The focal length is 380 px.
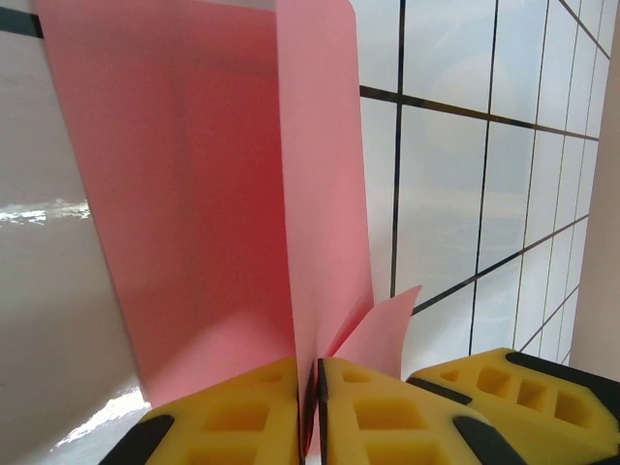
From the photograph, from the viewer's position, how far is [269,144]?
0.112 m

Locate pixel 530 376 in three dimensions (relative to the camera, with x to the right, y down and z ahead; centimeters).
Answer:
(7.7, 4.9, 13.2)

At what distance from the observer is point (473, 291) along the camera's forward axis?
0.248 meters

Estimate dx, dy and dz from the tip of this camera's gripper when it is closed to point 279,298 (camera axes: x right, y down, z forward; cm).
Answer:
(-1.1, -1.4, 2.9)

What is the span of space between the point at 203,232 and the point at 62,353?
0.135ft

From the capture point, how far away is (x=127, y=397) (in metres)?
0.093

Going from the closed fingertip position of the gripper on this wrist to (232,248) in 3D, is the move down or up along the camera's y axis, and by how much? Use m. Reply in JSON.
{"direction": "up", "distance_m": 0.030}

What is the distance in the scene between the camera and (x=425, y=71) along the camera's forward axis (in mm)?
171

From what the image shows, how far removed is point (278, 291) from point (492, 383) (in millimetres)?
87

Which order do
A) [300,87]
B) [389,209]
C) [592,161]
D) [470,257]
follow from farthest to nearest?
[592,161], [470,257], [389,209], [300,87]

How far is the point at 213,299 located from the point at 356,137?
77 millimetres

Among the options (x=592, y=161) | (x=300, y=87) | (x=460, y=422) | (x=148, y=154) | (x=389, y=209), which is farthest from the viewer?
(x=592, y=161)

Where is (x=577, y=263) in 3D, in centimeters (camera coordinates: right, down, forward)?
(36.3, 3.8, 51.0)

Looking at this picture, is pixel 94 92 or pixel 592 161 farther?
pixel 592 161

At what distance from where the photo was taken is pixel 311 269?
0.132 m

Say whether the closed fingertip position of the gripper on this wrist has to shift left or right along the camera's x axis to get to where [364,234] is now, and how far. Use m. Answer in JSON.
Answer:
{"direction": "right", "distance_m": 0.021}

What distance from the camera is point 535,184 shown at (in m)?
0.317

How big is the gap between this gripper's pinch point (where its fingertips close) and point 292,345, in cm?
3.6

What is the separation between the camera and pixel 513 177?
0.277 m

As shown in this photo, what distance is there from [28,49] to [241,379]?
0.246 feet

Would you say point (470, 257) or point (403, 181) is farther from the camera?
point (470, 257)

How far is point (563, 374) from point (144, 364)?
0.444 feet

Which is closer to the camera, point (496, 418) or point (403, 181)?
point (496, 418)

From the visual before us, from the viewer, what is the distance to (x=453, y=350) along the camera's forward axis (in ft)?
0.780

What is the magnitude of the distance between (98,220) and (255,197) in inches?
1.66

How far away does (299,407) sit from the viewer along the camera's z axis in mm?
72

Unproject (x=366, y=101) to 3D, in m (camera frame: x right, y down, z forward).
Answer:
(0.022, -0.050, 0.144)
